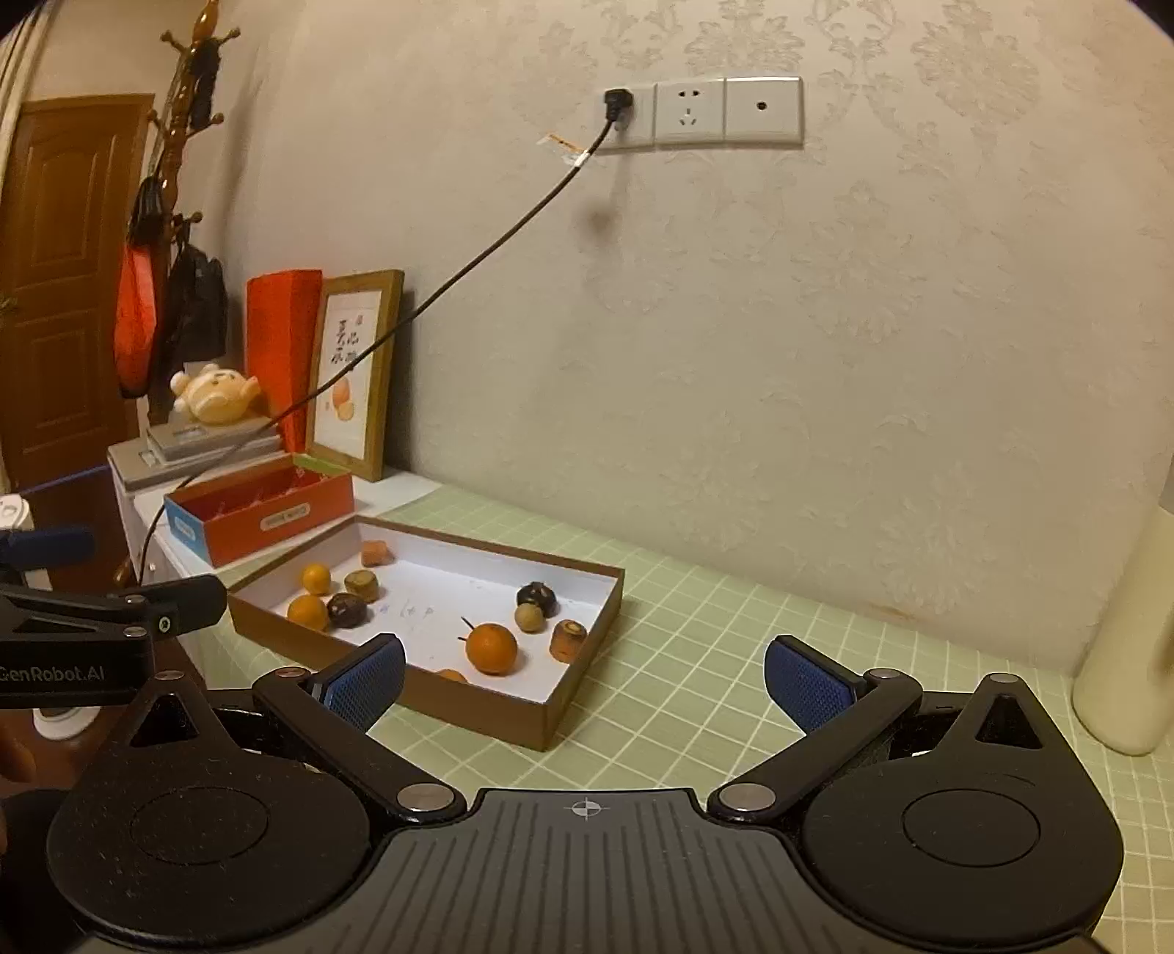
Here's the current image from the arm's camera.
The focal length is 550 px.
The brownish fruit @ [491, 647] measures 0.043 metres across.
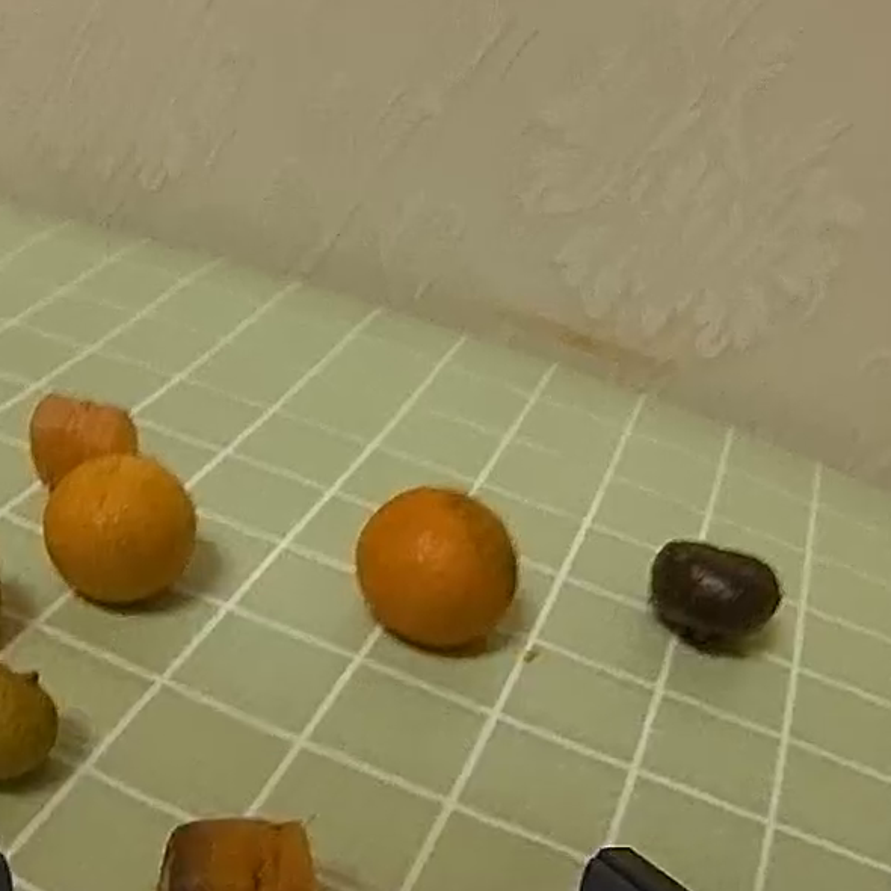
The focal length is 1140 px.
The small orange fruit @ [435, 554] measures 0.043 metres across.
